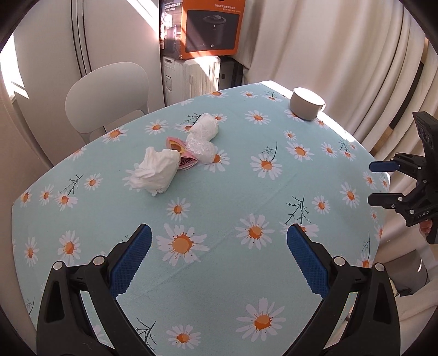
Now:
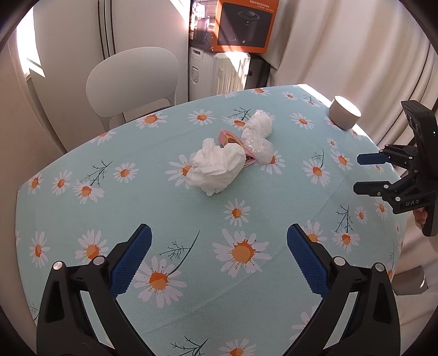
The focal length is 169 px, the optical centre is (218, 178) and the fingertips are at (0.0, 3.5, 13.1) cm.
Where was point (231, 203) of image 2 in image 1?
[173, 201]
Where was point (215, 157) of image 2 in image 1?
[154, 162]
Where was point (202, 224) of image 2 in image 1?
[148, 220]
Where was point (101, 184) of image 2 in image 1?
[75, 193]
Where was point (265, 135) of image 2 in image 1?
[209, 137]
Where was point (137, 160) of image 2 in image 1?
[102, 171]
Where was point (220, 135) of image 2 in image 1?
[166, 141]
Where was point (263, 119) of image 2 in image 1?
[206, 122]
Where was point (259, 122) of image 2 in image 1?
[201, 125]
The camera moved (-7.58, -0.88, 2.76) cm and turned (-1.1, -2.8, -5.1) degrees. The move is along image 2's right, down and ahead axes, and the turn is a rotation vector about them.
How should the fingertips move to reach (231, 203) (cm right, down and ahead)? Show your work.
Match in image 1: (173, 201)
Lens distortion: small
Without the rotation = (173, 201) rotated by (1.1, 2.8, 5.1) degrees = (180, 194)
Parallax in x = 180 - 231 = -51 px
Pixels from centre = 180 - 218 = -38 px
Depth = (focal length × move right - pixels from centre × move ahead) / parallax = (169 × (-7.58) - (-38) × 2.76) / (-51) = (-1281.02 - (-104.88)) / (-51) = -1176.14 / (-51) = 23.1 cm
Right of the camera = (x - centre x) × depth / focal length = (231 - 218) × 23.1 / 169 = 1.8 cm
Down from the camera = (y - centre y) × depth / focal length = (203 - 178) × 23.1 / 169 = 3.4 cm
Offset = (right, down, depth) - fingertips = (1.8, 3.4, 23.1) - (0.0, 3.5, 13.1) = (1.8, -0.1, 10.0) cm
Between the fingers? no
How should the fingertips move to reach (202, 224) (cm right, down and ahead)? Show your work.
Match in image 1: (148, 220)
Lens distortion: too large to triangulate
Depth by eye ≈ 20.3 cm
Right of the camera ≈ -2.0 cm
Down from the camera ≈ 5.7 cm
Offset = (right, down, depth) - fingertips = (-2.0, 5.7, 20.3) - (0.0, 3.5, 13.1) = (-2.0, 2.2, 7.2) cm
Between the fingers? no
